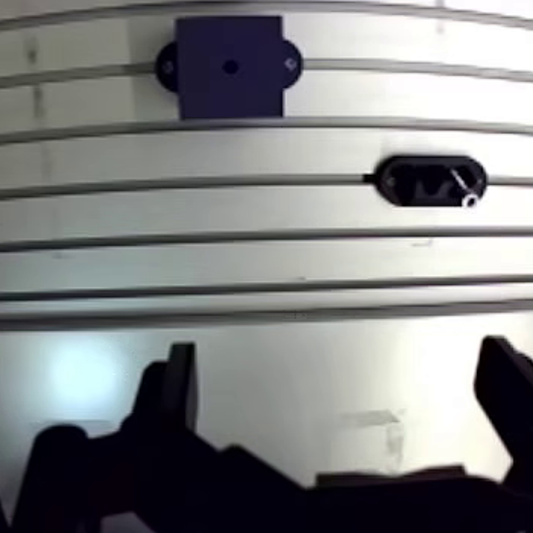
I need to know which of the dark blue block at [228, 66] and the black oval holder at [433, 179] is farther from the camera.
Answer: black oval holder
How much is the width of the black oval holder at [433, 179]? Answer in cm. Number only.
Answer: 4.6
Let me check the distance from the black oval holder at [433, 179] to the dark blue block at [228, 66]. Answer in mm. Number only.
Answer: 208
